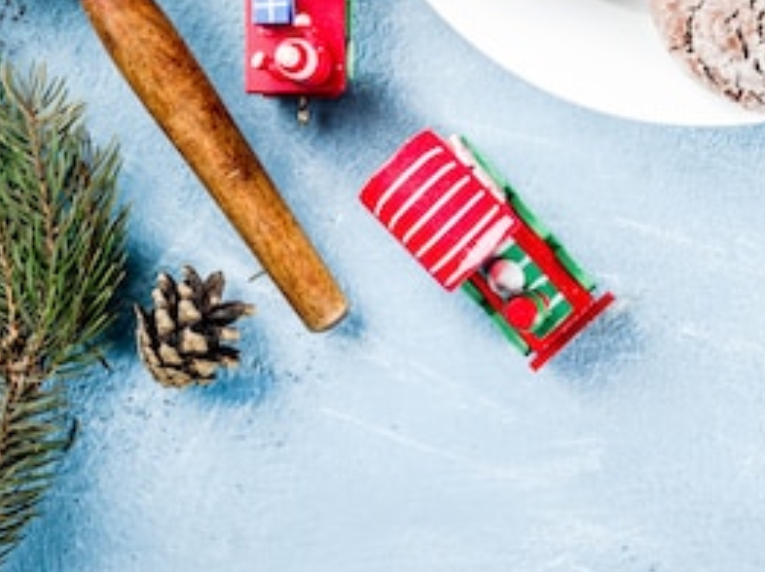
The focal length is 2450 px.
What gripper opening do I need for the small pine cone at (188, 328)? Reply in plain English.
The breadth of the small pine cone at (188, 328) is about 0.031 meters.

